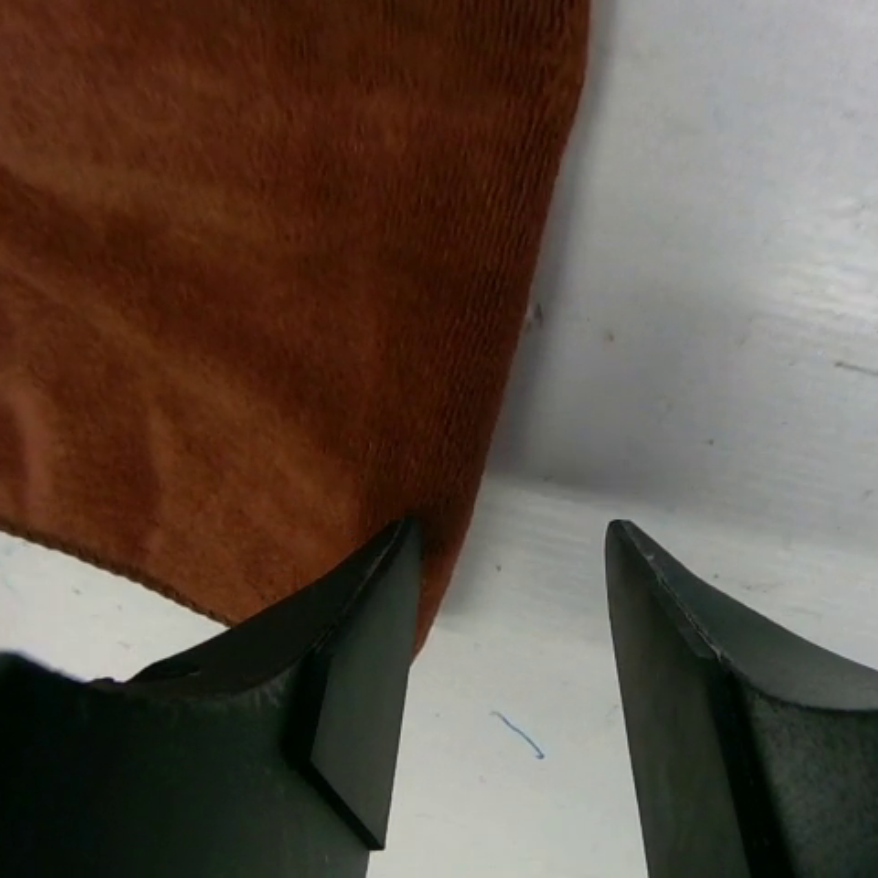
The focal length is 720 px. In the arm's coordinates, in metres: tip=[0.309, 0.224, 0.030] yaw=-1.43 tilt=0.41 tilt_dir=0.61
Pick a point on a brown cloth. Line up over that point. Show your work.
Brown cloth: at (229, 233)
Spot straight below the gripper: (528, 487)
Offset right in the picture ~ -0.058 m
Offset up in the picture ~ 0.058 m
Picture right, in the arm's axes = (cos(yaw), sin(yaw)) = (cos(-1.43), sin(-1.43)) = (0.140, -0.990)
Picture up, in the arm's axes = (-sin(yaw), cos(yaw)) = (0.990, 0.140)
Move = offset right * picture right + offset up * picture up = -0.058 * (0.140, -0.990) + 0.058 * (0.990, 0.140) = (0.049, 0.066) m
Target = tip + move = (0.309, 0.224) + (0.049, 0.066) = (0.358, 0.290) m
Length of the move = sqrt(0.049**2 + 0.066**2) = 0.082 m
Lined up before the move (within 0.02 m)? 0.082 >= 0.02, so no
